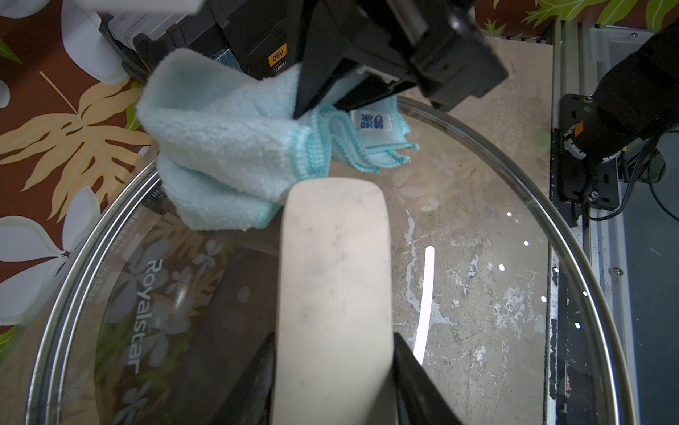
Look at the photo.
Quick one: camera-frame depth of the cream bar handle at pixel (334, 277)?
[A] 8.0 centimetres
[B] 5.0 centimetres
A
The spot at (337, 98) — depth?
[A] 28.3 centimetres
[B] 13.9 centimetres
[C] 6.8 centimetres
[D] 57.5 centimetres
B
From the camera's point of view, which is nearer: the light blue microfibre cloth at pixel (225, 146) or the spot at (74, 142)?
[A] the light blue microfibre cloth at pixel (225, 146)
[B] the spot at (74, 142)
A
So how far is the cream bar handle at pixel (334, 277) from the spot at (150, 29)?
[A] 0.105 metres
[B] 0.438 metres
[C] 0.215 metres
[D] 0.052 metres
B
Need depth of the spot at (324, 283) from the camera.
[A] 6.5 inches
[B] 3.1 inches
B
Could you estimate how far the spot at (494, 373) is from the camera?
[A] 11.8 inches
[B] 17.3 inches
A
